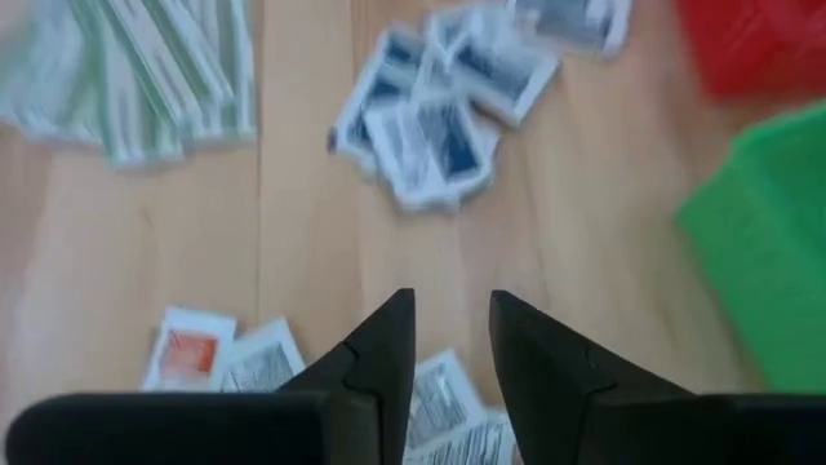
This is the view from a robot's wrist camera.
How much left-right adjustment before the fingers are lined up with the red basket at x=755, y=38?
13.8 cm to the right
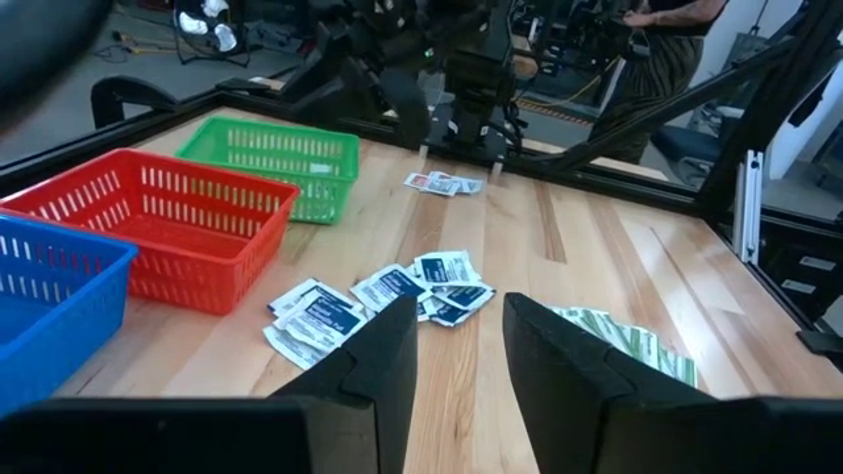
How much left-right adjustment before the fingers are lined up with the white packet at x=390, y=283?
3.8 cm to the left
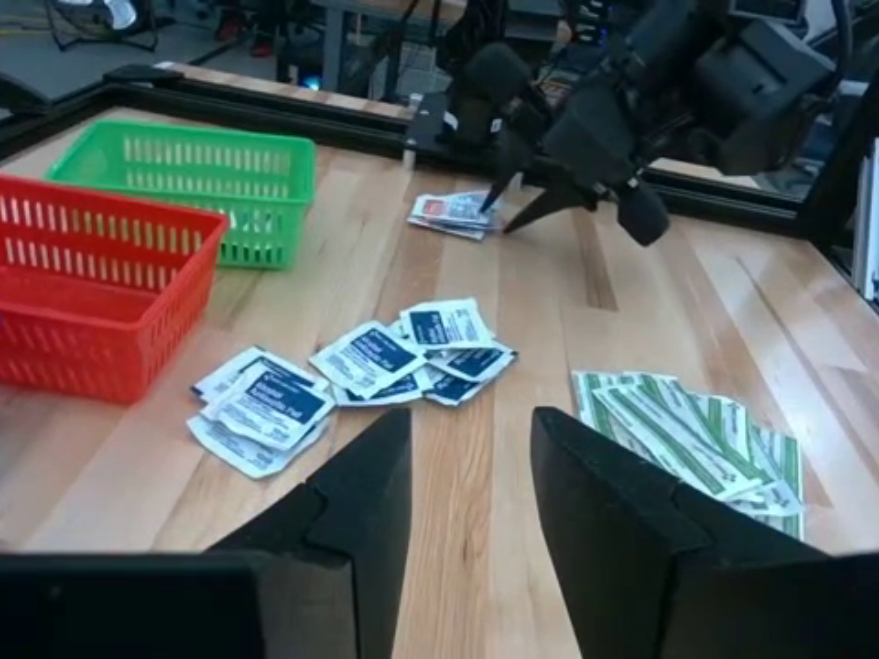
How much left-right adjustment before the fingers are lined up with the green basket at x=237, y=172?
15.2 cm to the left
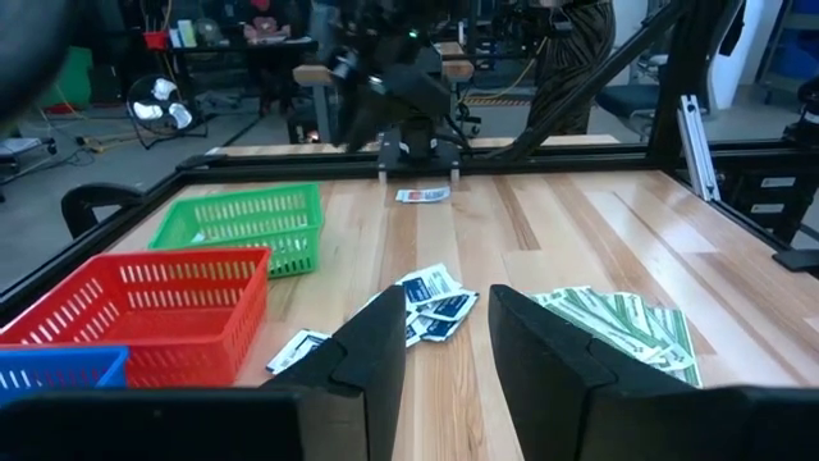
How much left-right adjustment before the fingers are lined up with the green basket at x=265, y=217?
18.0 cm to the left
